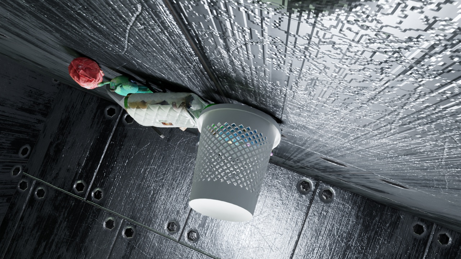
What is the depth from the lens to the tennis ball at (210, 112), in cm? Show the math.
Edges: (200, 130), (229, 104)
Real size across the line of sight ≈ 9.7 cm
Apparent size = √((229 − 200)² + (130 − 104)²) = 39 px
Focal length ≈ 330 px
Depth = focal length × real size / apparent size = 330 × 9.7 / 39 = 82.1 cm
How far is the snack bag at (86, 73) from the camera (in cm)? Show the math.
Edges: (70, 62), (97, 86)
Real size across the line of sight ≈ 10.3 cm
Apparent size = √((97 − 70)² + (86 − 62)²) = 36 px
Depth = focal length × real size / apparent size = 330 × 10.3 / 36 = 94.4 cm
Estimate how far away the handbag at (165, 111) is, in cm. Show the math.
Edges: (123, 105), (207, 105)
Real size across the line of sight ≈ 21.5 cm
Apparent size = 207 − 123 = 84 px
Depth = focal length × real size / apparent size = 330 × 21.5 / 84 = 84.5 cm
